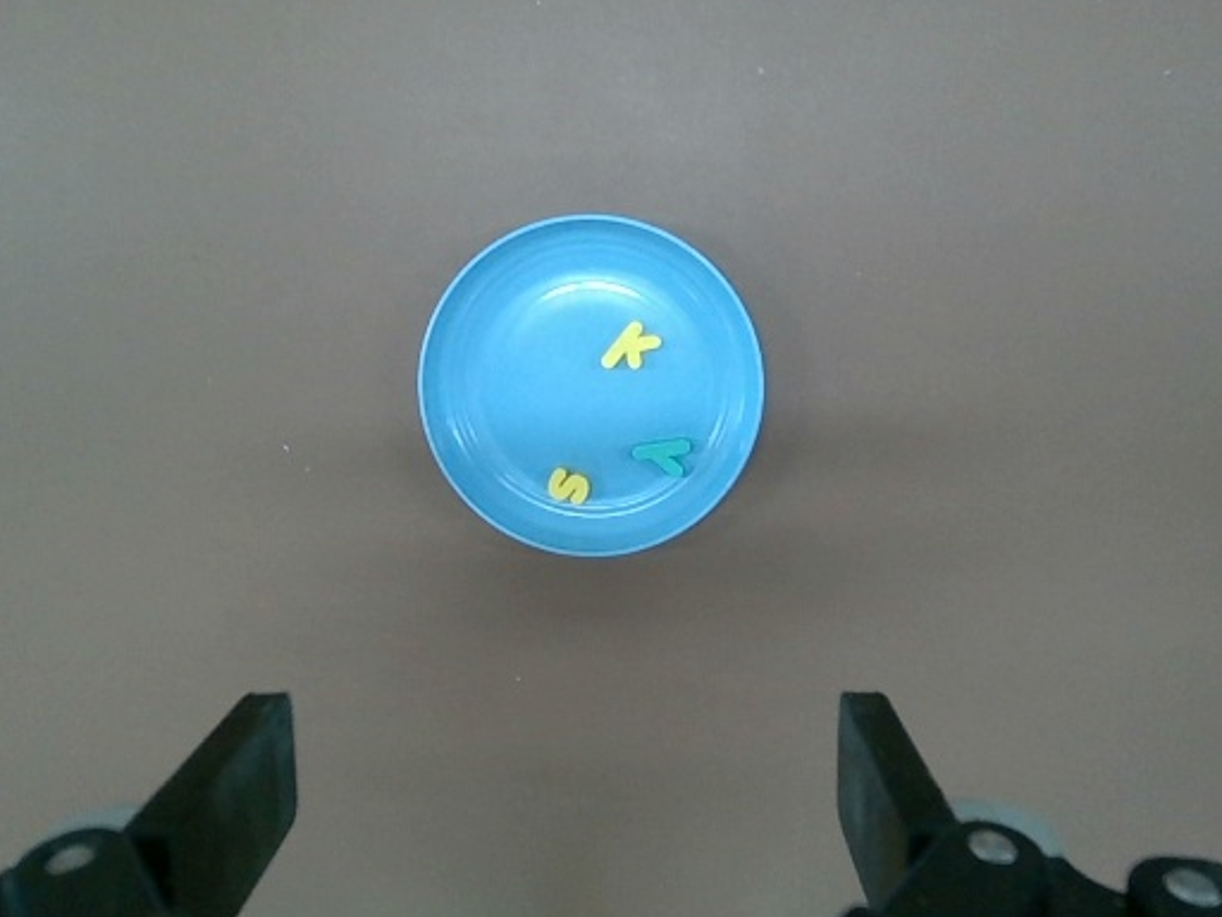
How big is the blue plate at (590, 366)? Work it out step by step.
Real size ≈ 19.5 cm
Edges: (470, 264), (712, 505)
Size in the image = √((712 − 470)² + (505 − 264)²) = 342 px
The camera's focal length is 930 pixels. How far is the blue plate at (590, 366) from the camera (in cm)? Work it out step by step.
Depth = focal length × real size ÷ size in the image = 930 × 19.5 ÷ 342 = 53.0 cm
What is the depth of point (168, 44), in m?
0.533
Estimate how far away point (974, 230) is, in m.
0.535
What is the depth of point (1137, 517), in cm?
55.4
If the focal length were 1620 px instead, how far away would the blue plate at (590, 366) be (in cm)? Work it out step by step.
Depth = focal length × real size ÷ size in the image = 1620 × 19.5 ÷ 342 = 92.4 cm
